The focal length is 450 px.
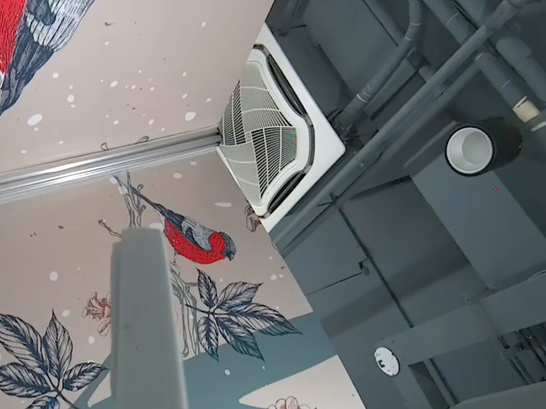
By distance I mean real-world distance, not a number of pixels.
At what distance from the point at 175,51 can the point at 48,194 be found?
349 mm

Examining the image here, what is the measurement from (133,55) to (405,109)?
1.66m

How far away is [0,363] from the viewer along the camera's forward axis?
0.62 metres

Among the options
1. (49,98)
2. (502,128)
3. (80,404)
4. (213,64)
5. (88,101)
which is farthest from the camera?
(502,128)

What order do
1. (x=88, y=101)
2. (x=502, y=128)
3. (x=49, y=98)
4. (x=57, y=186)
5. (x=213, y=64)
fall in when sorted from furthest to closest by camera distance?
(x=502, y=128) → (x=213, y=64) → (x=57, y=186) → (x=88, y=101) → (x=49, y=98)

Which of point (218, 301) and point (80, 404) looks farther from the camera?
point (218, 301)

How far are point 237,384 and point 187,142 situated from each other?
50.6cm

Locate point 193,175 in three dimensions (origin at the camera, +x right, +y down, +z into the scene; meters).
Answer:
(-0.179, -0.062, 1.003)

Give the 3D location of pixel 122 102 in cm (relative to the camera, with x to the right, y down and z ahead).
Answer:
(-28.0, -18.1, 82.0)

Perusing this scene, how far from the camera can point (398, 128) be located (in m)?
2.29

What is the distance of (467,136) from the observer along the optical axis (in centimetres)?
184.8

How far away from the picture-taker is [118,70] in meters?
0.75

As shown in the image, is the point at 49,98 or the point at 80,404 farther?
the point at 49,98

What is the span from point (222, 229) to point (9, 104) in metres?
0.47

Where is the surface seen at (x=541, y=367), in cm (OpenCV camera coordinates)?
(103.8, 63.7, 219.1)

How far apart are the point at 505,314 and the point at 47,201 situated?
194.7 centimetres

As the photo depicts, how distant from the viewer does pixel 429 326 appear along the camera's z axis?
244.1 centimetres

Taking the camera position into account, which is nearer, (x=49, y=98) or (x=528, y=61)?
(x=49, y=98)

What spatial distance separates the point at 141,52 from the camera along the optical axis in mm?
751

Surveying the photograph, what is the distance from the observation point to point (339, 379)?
0.88 metres

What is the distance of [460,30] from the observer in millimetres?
1982

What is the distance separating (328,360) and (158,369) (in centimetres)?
86.3

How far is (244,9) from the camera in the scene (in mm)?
830
